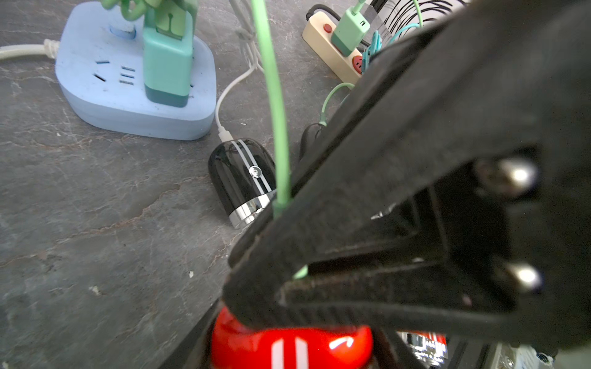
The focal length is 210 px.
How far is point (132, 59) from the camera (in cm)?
15.5
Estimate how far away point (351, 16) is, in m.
0.300
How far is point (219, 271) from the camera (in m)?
0.154
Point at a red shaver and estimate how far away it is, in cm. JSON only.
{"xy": [288, 345], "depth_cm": 5.8}
